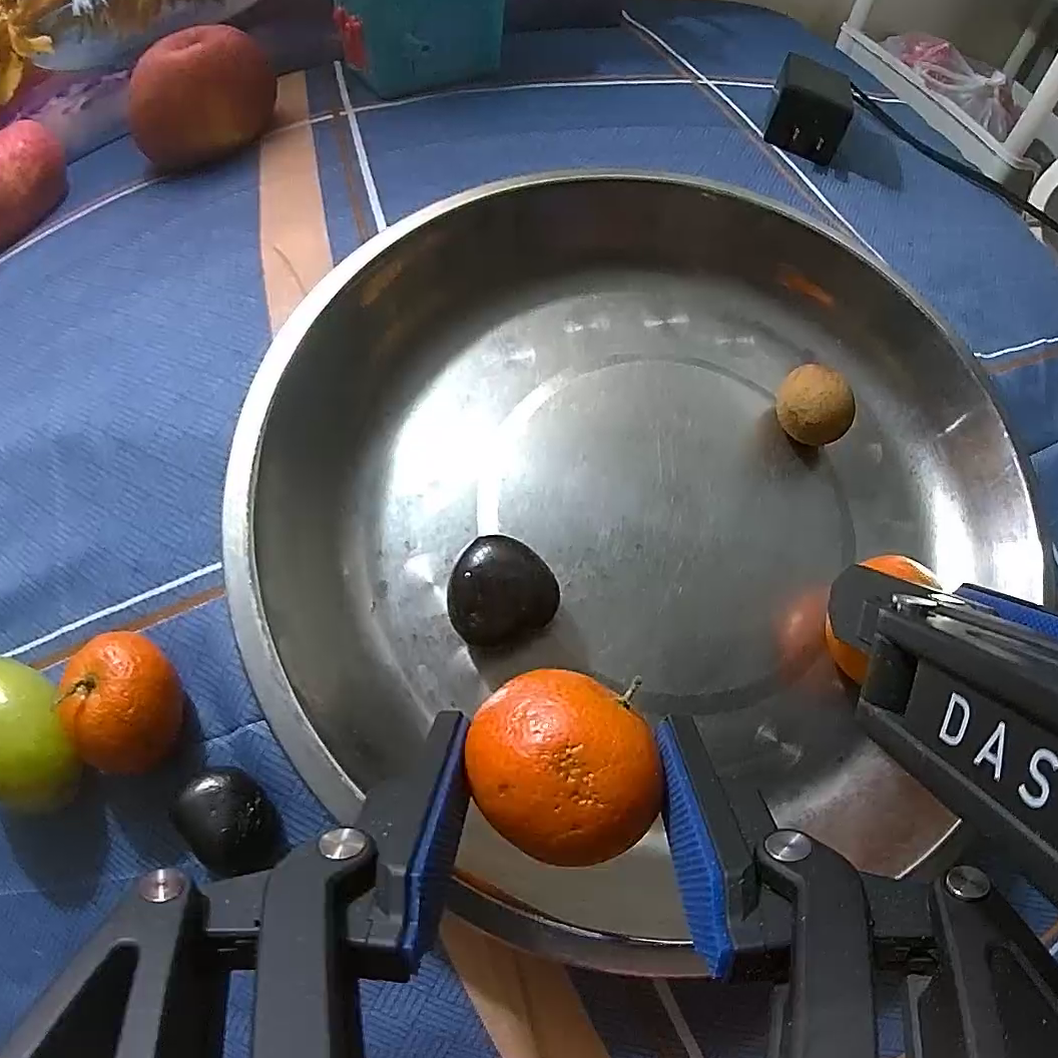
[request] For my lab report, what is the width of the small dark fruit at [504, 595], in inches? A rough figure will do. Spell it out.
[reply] One inch.
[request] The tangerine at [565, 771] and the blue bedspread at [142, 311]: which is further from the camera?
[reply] The blue bedspread.
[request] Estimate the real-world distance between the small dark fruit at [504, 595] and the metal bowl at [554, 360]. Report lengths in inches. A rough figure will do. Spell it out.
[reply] Three inches.
